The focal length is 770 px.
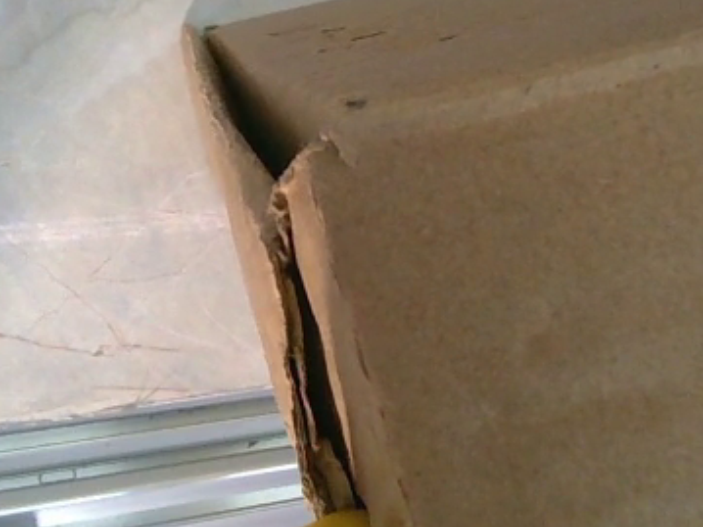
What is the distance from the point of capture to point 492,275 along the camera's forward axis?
66mm

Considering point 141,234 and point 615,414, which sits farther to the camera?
point 141,234

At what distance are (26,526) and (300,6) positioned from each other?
0.645ft

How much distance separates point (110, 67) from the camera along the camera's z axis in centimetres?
21.0

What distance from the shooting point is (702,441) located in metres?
0.070

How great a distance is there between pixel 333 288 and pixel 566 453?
2.5 centimetres

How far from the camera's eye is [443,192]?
66mm

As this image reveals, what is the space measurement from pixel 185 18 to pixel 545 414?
17.5cm

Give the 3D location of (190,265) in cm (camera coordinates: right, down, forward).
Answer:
(-5.0, 0.1, 24.1)

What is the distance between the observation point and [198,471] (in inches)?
10.84

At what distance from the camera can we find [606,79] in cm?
6.8

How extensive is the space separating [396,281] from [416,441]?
14 millimetres

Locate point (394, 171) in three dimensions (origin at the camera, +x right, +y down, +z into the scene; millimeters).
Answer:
(4, -8, 66)

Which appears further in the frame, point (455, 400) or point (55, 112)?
point (55, 112)

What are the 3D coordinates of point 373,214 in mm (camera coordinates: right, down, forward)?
(2, -4, 65)

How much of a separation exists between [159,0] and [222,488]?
0.170m

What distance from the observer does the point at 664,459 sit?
0.070 metres

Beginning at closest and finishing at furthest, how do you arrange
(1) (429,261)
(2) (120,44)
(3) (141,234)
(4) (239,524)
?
(1) (429,261)
(2) (120,44)
(3) (141,234)
(4) (239,524)

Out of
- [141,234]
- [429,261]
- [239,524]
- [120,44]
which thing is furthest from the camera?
[239,524]

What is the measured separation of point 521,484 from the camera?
6.7cm

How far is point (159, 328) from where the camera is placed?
247 mm

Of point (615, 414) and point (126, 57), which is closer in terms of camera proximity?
point (615, 414)

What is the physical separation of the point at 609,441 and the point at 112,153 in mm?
183
